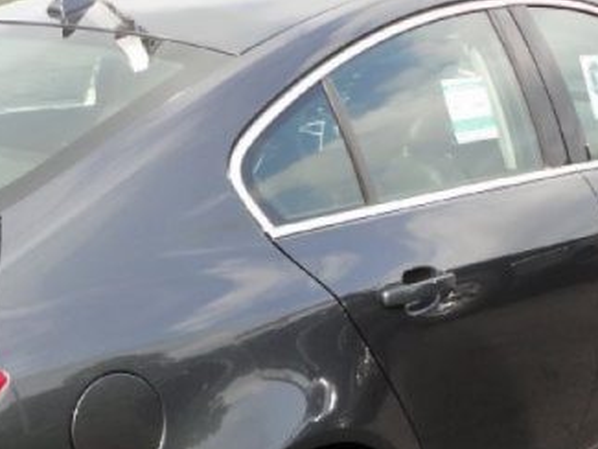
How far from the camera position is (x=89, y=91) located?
245cm

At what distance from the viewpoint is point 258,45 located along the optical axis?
8.33ft

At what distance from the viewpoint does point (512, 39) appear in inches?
123

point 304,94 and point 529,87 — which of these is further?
point 529,87

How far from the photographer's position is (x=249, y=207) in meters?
2.28

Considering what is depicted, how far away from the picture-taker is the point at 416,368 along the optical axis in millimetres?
2481

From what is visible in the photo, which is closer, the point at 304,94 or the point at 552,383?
the point at 304,94

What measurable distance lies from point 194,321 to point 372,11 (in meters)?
1.05

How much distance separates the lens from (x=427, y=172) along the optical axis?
2.73 meters

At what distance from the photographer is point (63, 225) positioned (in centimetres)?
200

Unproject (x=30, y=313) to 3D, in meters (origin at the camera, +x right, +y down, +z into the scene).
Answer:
(-0.42, 0.14, 1.84)

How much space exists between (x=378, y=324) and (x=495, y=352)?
47 cm

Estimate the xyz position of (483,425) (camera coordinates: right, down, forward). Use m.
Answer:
(0.42, 0.46, 2.76)

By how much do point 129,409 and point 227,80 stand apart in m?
0.79

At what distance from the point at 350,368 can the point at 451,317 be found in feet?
1.20

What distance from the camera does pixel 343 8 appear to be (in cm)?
278

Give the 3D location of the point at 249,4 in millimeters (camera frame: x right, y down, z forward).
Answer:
(-118, -502, 2788)

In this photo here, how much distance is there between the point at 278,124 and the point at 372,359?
51cm

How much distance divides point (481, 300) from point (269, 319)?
0.67 metres

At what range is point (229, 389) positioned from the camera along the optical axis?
80.4 inches

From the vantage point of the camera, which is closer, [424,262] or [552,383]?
[424,262]
